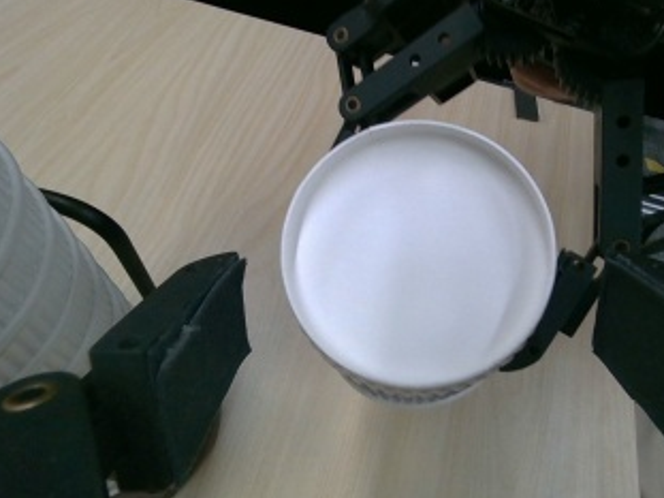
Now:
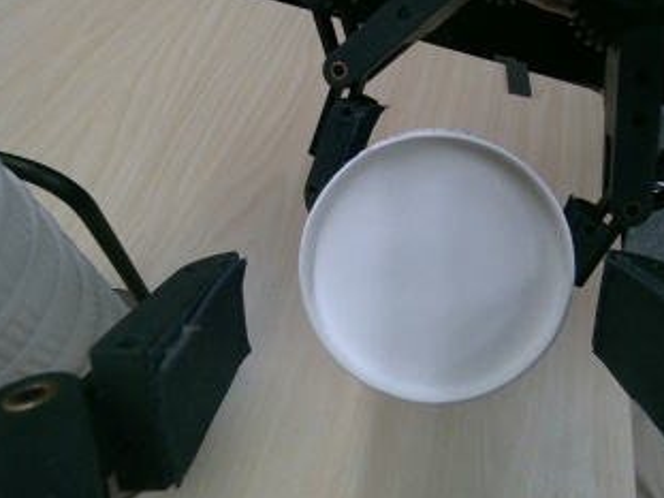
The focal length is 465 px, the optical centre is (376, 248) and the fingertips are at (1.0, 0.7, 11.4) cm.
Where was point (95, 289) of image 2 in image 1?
[108, 298]
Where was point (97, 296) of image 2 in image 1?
[110, 305]
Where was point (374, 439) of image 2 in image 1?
[383, 459]
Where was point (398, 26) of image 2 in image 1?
[409, 70]
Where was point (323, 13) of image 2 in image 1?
[346, 61]
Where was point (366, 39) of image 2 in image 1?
[380, 80]
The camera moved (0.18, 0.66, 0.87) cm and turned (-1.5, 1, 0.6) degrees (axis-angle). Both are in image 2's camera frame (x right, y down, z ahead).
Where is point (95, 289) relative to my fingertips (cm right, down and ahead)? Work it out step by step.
Same point in image 1: (108, 298)
Lens distortion: small
Without the rotation = (108, 298) rotated by (1.5, -1, -0.6) degrees = (98, 289)
Shift in x = 98 - 95 = 3 px, too small to triangulate
Depth by eye: about 15.4 cm
Right of the camera = (x - centre x) * depth / focal length = (95 - 376) * 15.4 / 465 = -9.3 cm
Down from the camera = (y - centre y) * depth / focal length = (289 - 248) * 15.4 / 465 = 1.4 cm
From the fingertips = (right, down, depth) - fingertips = (-9.3, 1.4, 15.4) - (1.0, 0.7, 11.4) = (-10.3, 0.7, 4.0) cm
Is that point where the fingertips would close? no
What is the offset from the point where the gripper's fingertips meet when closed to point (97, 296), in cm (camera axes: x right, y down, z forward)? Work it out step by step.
Same point in image 1: (110, 305)
Lens distortion: small
Without the rotation = (110, 305) rotated by (1.5, -1, -0.6) degrees = (100, 296)
Shift in x = 100 - 97 = 3 px, too small to triangulate
Depth by eye: about 15.4 cm
Right of the camera = (x - centre x) * depth / focal length = (97 - 376) * 15.4 / 465 = -9.2 cm
Down from the camera = (y - centre y) * depth / focal length = (296 - 248) * 15.4 / 465 = 1.6 cm
From the fingertips = (right, down, depth) - fingertips = (-9.2, 1.6, 15.4) - (1.0, 0.7, 11.4) = (-10.2, 0.9, 4.0) cm
Is that point where the fingertips would close? no
